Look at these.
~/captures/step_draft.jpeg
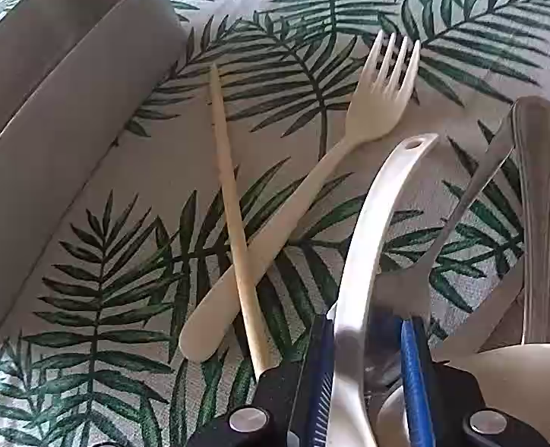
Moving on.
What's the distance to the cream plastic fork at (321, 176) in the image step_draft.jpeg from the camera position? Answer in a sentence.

The range from the camera to the cream plastic fork at (321, 176) in the image step_draft.jpeg is 17.6 cm.

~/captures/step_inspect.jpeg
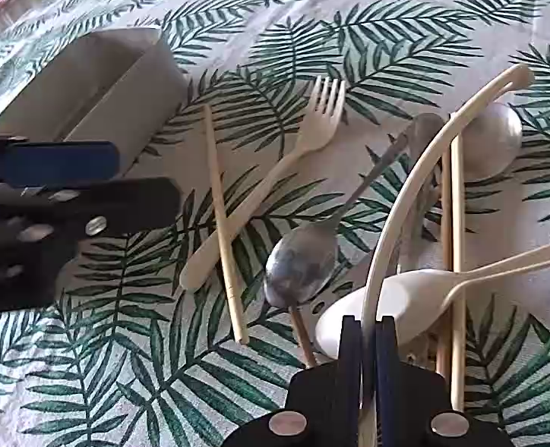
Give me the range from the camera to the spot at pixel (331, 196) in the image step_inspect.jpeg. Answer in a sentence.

The spot at pixel (331, 196) in the image step_inspect.jpeg has a depth from the camera of 24.9 cm.

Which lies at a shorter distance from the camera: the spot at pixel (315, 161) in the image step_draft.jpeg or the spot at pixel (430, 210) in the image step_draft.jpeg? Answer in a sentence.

In the depth comparison of the spot at pixel (315, 161) in the image step_draft.jpeg and the spot at pixel (430, 210) in the image step_draft.jpeg, the closer one is the spot at pixel (430, 210) in the image step_draft.jpeg.

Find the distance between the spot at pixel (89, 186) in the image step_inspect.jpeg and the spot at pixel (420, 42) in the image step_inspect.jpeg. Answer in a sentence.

The distance separating the spot at pixel (89, 186) in the image step_inspect.jpeg and the spot at pixel (420, 42) in the image step_inspect.jpeg is roughly 26.7 cm.

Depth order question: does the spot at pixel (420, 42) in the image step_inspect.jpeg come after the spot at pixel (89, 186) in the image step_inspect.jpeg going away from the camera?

Yes.

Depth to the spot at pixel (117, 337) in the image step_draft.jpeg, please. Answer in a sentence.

Along the camera's viewing axis, the spot at pixel (117, 337) in the image step_draft.jpeg is 16.9 cm out.

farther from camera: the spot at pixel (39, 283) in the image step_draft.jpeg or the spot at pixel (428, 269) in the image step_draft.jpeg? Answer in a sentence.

As for the spot at pixel (39, 283) in the image step_draft.jpeg and the spot at pixel (428, 269) in the image step_draft.jpeg, the farther away is the spot at pixel (39, 283) in the image step_draft.jpeg.

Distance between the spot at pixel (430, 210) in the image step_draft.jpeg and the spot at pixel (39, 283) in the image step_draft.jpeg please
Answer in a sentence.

The 3D distance between the spot at pixel (430, 210) in the image step_draft.jpeg and the spot at pixel (39, 283) in the image step_draft.jpeg comes to 17.1 cm.

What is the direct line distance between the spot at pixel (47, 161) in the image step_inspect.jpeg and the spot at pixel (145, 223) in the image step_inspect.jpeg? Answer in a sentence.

A straight line from the spot at pixel (47, 161) in the image step_inspect.jpeg to the spot at pixel (145, 223) in the image step_inspect.jpeg would be 5.9 cm long.

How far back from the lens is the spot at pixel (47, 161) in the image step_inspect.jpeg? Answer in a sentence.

Seen from the camera, the spot at pixel (47, 161) in the image step_inspect.jpeg lies at a depth of 18.0 cm.

